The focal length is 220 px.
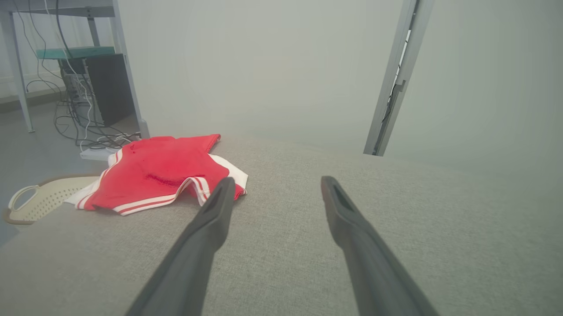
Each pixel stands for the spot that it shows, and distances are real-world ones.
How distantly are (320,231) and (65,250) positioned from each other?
0.926 feet

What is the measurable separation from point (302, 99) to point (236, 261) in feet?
1.98

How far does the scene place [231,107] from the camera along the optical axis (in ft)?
2.65

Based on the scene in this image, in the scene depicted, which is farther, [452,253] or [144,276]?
[452,253]

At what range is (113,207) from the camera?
0.27 meters

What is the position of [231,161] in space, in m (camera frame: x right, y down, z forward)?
(-0.089, 0.012, 0.404)

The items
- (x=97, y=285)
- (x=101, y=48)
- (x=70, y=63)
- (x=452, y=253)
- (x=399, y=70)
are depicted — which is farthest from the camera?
(x=101, y=48)

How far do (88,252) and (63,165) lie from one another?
3.871 feet

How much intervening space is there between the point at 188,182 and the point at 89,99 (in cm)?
145.7

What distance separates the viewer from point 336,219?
0.08 meters

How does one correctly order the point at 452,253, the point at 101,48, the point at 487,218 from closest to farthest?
the point at 452,253 < the point at 487,218 < the point at 101,48

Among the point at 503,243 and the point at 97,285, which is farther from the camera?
the point at 503,243

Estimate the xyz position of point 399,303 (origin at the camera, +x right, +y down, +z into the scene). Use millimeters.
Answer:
(29, 37, 53)

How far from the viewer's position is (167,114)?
0.89 meters

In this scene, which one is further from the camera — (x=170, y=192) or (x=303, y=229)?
(x=170, y=192)

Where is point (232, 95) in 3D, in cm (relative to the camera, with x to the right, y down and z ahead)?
(-17.1, -21.5, 78.6)

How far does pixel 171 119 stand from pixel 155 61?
223mm

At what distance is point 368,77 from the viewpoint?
660 millimetres

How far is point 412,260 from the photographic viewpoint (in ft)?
0.74

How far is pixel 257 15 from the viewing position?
65.3cm

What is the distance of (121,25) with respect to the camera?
0.75 metres

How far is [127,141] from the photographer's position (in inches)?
49.31

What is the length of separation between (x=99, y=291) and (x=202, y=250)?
0.21 meters
